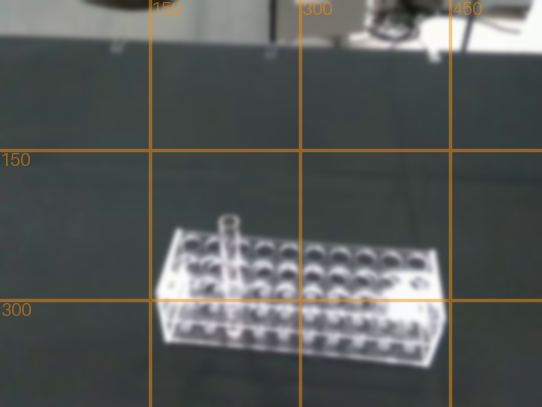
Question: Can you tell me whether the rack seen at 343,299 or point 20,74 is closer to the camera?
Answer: The rack seen at 343,299

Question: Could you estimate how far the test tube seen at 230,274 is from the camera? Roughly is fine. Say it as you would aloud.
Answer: Five hundred one millimetres

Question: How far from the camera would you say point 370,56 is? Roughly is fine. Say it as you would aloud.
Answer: Nine hundred fifty millimetres

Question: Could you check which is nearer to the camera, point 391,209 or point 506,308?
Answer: Point 506,308

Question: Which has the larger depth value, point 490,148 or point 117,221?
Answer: Point 490,148

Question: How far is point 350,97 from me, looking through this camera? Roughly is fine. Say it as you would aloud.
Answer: Eight hundred fifty-nine millimetres

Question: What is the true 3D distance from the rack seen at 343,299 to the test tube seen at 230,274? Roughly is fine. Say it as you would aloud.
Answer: One hundred eleven millimetres

